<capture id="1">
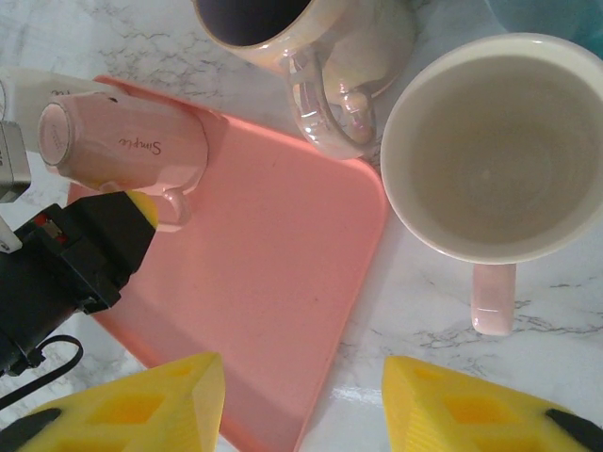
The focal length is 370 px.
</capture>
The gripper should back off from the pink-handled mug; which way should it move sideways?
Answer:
right
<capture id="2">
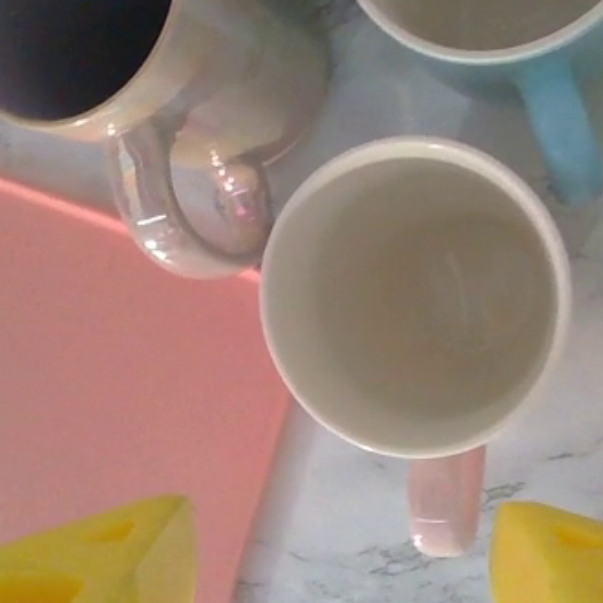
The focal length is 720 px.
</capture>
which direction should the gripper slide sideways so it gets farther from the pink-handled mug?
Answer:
left
